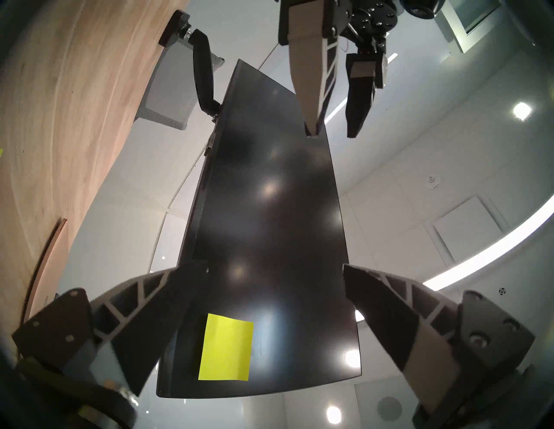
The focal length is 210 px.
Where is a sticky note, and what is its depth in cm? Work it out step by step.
Pixel: (227, 337)
Edge pixels: (223, 379), (231, 318)
Size in the image = √((231 − 223)² + (379 − 318)²) = 62 px
True size ≈ 7.6 cm
Distance from the camera = focal length × true size ÷ size in the image = 210 × 7.6 ÷ 62 = 25.7 cm
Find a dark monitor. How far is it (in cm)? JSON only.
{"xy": [266, 230], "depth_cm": 38.2}
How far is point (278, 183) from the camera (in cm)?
46.0
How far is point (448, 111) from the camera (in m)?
2.00
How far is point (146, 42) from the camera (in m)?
0.36
